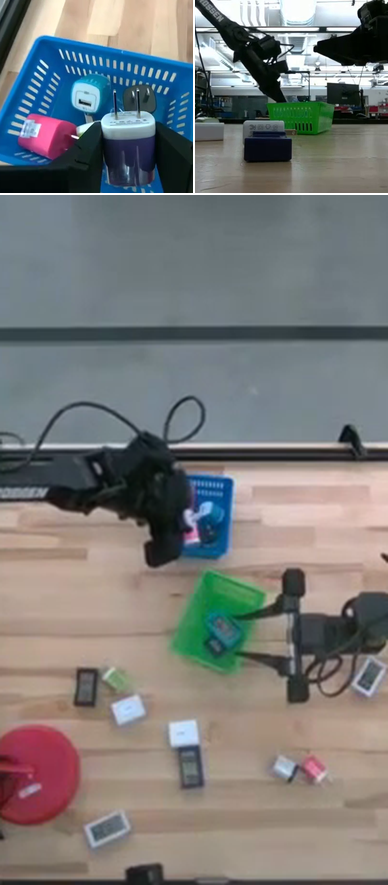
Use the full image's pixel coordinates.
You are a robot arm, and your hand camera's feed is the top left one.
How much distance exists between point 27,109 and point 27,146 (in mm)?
34

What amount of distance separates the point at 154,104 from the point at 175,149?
89 mm

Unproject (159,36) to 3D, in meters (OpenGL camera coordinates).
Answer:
(0.081, 0.077, -0.217)

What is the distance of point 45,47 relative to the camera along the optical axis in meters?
0.17

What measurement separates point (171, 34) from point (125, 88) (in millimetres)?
99

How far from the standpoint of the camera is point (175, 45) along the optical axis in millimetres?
210

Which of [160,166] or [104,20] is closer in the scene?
[160,166]

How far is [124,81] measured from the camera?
0.601 feet

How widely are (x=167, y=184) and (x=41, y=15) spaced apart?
26.2 centimetres

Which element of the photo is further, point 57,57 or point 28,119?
point 57,57

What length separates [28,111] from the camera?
0.17 m

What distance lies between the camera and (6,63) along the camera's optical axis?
0.770 feet

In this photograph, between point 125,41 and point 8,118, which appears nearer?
point 8,118

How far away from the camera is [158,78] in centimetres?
16.1

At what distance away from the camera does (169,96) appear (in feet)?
0.57

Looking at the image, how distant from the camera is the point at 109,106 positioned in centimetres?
19.0

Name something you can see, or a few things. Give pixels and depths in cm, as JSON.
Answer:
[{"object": "white-and-purple charger", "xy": [128, 141], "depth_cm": 8.0}, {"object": "blue tray", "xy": [37, 80], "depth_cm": 17.4}]

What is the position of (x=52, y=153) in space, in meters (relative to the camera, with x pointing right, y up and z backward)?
(-0.036, -0.047, -0.149)
